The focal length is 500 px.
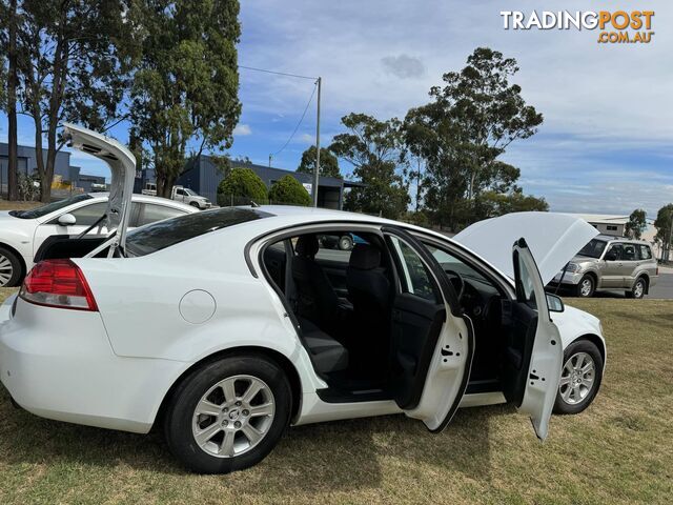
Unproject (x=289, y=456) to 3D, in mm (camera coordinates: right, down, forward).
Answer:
(-275, 1198, 2932)

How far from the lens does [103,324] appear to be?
7.77 feet

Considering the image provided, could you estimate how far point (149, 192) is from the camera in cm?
3478

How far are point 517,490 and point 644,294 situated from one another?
12543mm

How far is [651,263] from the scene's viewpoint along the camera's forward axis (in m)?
13.0

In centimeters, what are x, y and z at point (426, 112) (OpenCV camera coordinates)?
(740, -1156, 4100)

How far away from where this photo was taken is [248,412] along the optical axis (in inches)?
106

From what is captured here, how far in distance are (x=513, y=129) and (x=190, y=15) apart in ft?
80.2

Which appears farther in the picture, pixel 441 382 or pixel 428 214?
pixel 428 214

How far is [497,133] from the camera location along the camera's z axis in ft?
125

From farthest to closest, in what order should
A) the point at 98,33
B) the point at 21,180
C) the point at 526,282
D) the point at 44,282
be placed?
the point at 21,180 → the point at 98,33 → the point at 526,282 → the point at 44,282

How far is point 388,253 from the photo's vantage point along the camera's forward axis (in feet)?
11.7

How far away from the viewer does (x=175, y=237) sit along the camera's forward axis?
2.89 metres

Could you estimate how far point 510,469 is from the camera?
3.01 meters

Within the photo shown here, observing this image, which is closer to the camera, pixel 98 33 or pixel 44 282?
pixel 44 282

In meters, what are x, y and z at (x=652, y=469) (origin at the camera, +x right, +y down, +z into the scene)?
(1.99, 1.37, 3.14)

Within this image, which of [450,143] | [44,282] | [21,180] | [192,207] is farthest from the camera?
[450,143]

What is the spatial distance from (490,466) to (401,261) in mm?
1451

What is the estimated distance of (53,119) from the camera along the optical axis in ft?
73.0

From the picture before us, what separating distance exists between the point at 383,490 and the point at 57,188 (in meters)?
44.6

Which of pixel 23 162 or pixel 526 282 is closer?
pixel 526 282

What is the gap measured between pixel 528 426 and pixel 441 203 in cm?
4031

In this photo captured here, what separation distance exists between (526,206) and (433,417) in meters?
39.3
